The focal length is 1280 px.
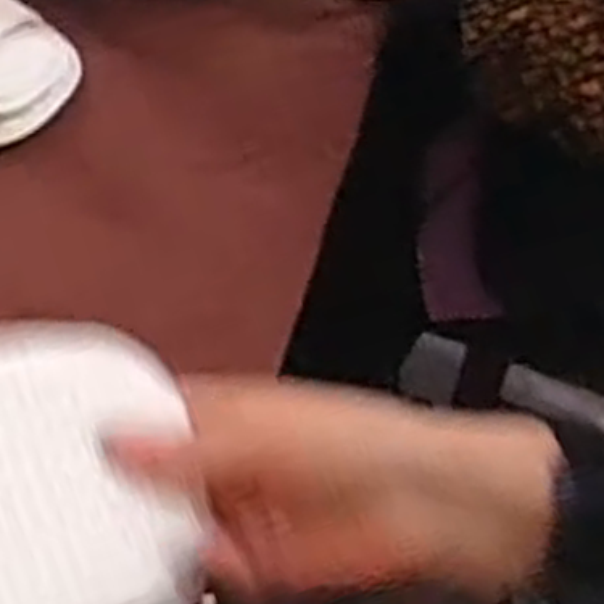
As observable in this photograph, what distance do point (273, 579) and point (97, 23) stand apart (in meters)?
0.41

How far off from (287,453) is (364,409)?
0.03 meters

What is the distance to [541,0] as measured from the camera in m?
0.75

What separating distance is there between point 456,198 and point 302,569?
54.7 cm

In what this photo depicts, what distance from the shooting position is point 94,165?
0.70 metres

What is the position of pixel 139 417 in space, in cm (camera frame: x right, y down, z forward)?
(-5.9, 4.1, 46.4)

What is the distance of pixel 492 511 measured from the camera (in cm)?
45.6

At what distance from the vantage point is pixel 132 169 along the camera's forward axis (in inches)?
27.37

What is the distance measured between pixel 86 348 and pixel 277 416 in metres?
0.07

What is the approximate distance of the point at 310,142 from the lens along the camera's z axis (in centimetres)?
68.8

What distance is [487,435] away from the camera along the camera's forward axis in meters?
0.47

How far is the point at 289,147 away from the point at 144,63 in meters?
0.12

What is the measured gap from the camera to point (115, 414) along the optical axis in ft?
1.51

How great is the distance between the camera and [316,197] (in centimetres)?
68.7

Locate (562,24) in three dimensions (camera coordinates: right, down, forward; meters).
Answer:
(0.152, -0.162, 0.743)

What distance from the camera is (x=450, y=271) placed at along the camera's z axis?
3.281 feet

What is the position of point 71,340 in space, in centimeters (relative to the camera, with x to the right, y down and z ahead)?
(-8.4, 1.4, 47.0)
